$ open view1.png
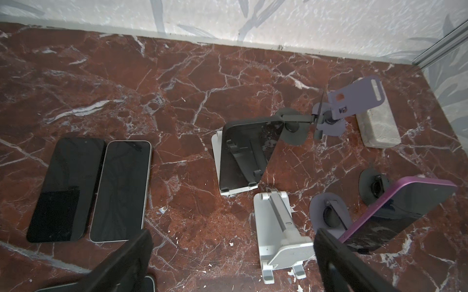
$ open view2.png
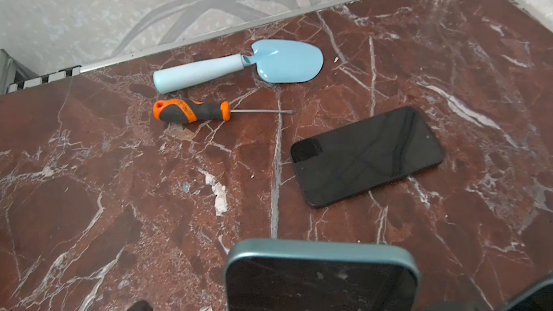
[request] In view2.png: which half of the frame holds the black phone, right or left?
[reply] right
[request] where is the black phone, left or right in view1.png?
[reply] left
